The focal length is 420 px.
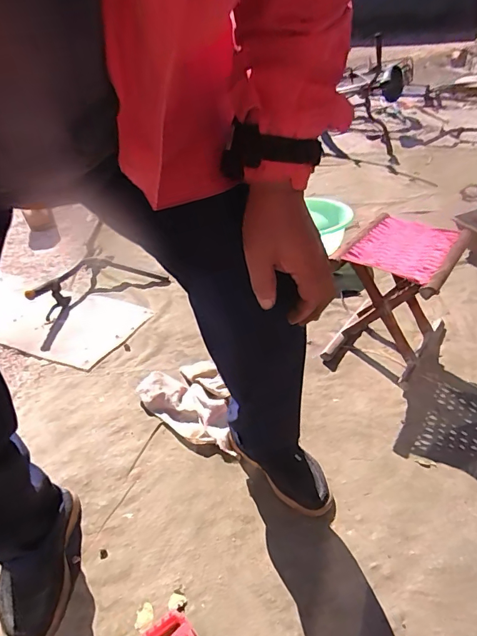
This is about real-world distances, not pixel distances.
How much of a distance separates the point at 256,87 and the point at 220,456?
2.320ft

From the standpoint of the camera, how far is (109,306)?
4.538 ft

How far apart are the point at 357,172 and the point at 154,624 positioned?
7.278 feet

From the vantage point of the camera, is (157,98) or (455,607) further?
(455,607)

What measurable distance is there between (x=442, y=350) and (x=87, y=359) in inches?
38.20

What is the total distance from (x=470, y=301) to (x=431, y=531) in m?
0.784

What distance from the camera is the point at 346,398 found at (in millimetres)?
1003

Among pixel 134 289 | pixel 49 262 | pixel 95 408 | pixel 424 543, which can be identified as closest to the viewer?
pixel 424 543

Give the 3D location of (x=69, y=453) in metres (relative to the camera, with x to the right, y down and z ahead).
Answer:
(-0.366, 0.299, 0.927)

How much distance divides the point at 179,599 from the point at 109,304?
3.070ft

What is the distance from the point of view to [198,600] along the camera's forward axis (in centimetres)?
65.2

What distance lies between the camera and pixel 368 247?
3.274 ft

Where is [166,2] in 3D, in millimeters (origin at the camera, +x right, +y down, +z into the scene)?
(-26, -117, 180)

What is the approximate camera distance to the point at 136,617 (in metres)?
0.642

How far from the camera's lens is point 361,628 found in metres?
0.588

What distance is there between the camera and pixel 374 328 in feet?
3.954

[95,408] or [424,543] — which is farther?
[95,408]

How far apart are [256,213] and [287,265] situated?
5.8cm

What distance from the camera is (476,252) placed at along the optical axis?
1439 millimetres

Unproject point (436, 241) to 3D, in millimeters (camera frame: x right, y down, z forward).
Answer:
(478, -181, 1000)

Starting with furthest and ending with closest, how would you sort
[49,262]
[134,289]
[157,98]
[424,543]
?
[49,262]
[134,289]
[424,543]
[157,98]

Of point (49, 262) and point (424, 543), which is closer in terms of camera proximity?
point (424, 543)

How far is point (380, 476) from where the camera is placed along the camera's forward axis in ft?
2.641
